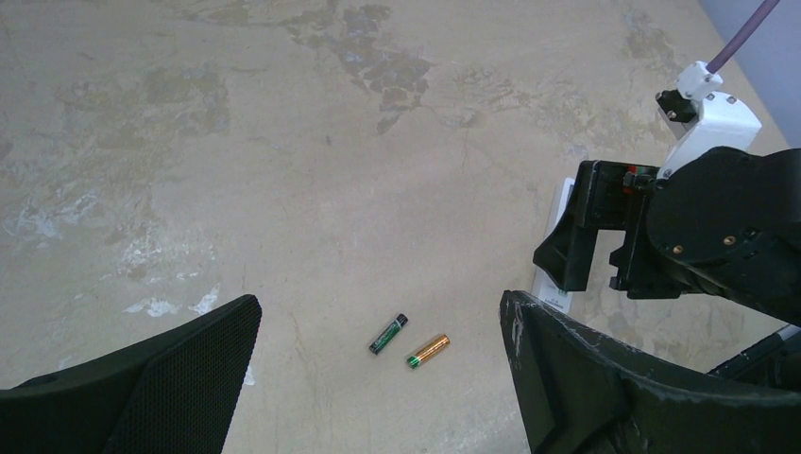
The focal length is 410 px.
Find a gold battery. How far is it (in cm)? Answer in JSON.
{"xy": [437, 344], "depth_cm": 37.3}
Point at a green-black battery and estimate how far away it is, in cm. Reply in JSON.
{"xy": [399, 322], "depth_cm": 37.0}
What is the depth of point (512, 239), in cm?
43.0
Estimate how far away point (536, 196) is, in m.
0.453
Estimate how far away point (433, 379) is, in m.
0.370
